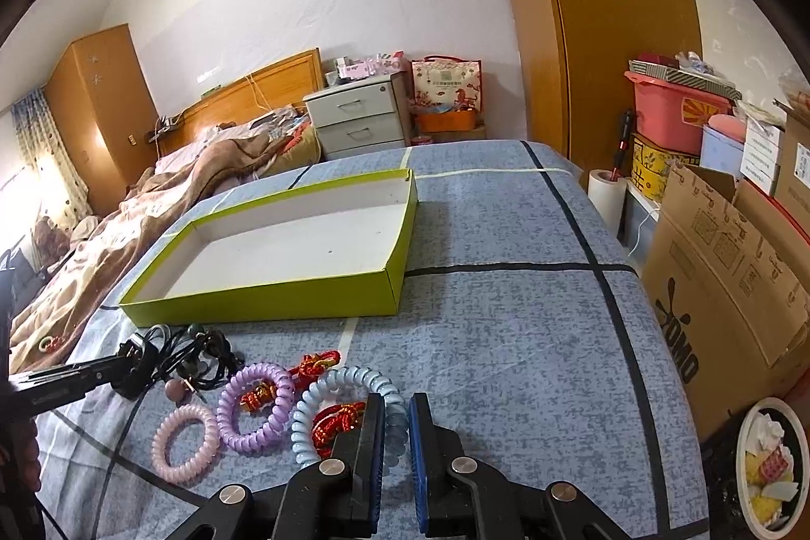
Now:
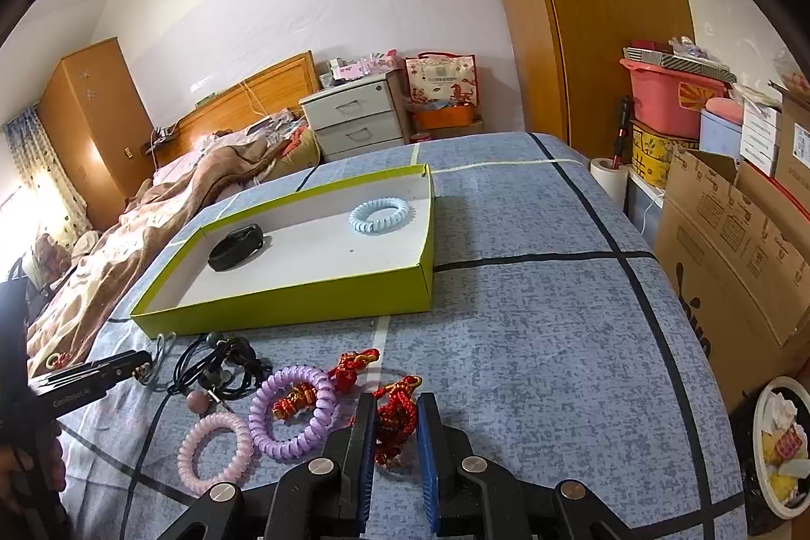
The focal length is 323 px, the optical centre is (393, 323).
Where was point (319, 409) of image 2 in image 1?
[277, 406]
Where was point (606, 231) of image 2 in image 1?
[585, 243]
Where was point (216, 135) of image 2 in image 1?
[219, 127]
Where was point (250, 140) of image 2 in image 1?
[252, 134]
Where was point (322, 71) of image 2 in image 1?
[328, 69]
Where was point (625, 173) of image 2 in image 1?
[624, 186]
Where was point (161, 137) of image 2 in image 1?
[165, 127]
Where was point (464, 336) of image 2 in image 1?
[426, 341]
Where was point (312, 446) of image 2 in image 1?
[269, 442]
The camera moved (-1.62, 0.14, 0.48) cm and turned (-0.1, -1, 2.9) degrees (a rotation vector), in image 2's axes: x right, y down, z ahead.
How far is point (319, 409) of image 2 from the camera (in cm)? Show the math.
In image 1: (277, 406)
Lens distortion: too large to triangulate
Depth ≈ 14.3 cm
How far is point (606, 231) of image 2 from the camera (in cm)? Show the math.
In image 1: (585, 243)
Lens distortion: too large to triangulate
Depth ≈ 18.8 cm
